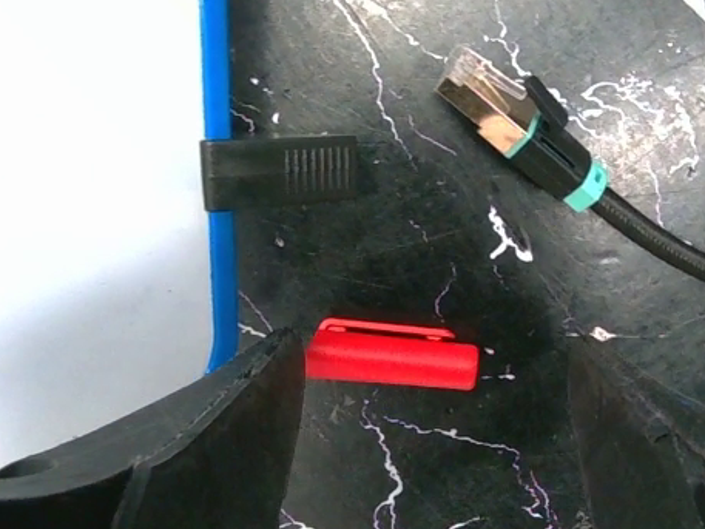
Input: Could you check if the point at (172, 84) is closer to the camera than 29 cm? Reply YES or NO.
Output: YES
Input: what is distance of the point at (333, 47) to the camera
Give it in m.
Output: About 0.151 m.
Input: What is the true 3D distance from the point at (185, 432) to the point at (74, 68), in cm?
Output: Just about 6.2 cm.
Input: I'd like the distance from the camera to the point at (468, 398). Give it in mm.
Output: I'd estimate 168 mm.
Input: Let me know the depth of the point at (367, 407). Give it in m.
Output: Estimated at 0.174 m.
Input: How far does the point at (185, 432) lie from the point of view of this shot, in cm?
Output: Estimated at 8.9 cm.
